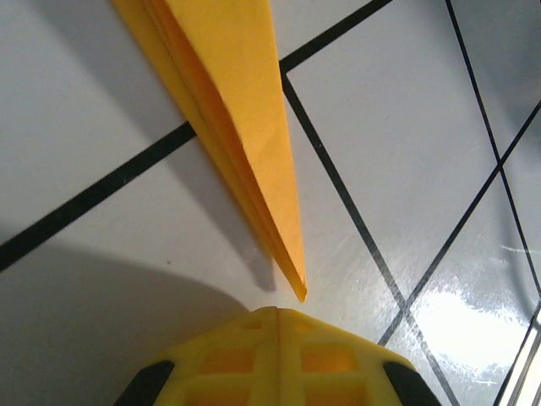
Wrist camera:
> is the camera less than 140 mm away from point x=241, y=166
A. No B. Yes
B. Yes
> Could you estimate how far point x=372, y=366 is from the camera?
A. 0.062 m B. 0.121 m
A. 0.062 m
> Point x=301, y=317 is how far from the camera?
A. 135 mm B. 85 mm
B. 85 mm
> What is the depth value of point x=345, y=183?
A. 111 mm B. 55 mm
A. 111 mm
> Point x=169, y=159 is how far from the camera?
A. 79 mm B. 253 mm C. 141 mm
A. 79 mm
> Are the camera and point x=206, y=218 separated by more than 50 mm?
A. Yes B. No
A. Yes
